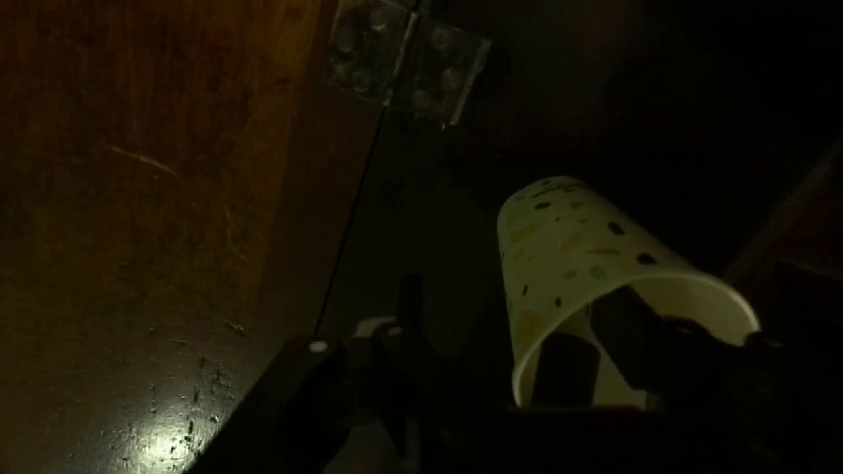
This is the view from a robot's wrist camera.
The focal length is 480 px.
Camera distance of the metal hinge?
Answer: Approx. 21 centimetres.
